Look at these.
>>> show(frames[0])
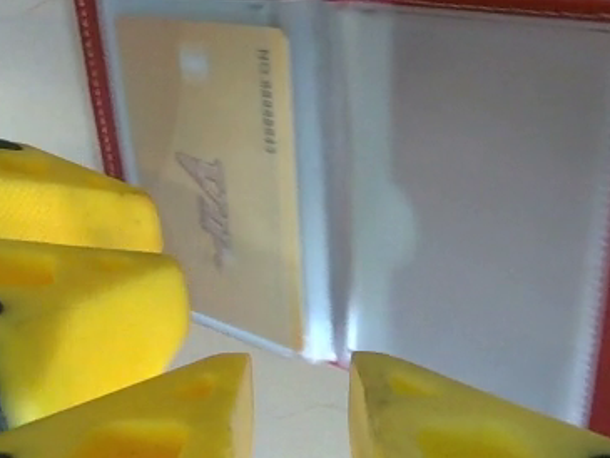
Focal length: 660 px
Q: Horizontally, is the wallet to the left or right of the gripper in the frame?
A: right
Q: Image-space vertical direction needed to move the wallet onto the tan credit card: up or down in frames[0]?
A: up
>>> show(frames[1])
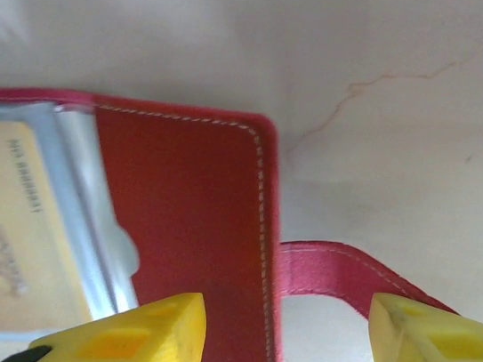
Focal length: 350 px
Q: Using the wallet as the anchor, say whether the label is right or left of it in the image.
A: left
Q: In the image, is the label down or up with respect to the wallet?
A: down
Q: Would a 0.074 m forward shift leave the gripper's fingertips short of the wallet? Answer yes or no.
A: no
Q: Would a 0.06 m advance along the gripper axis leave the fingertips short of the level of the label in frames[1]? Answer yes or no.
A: no
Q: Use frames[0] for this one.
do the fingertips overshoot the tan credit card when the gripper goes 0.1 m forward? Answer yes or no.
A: yes
